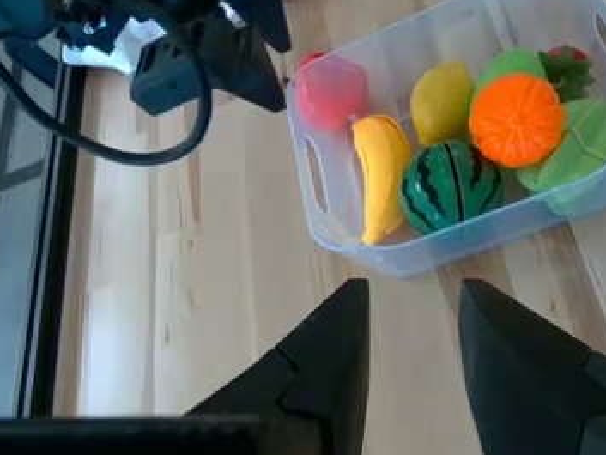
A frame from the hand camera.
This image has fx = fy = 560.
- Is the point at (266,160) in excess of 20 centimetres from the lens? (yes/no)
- Yes.
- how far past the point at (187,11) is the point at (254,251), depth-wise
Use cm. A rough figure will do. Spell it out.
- Sixteen centimetres.
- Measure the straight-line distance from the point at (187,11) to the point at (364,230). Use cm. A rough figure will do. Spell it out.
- Seventeen centimetres.
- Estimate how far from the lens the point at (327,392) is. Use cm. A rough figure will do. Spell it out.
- Seven centimetres.
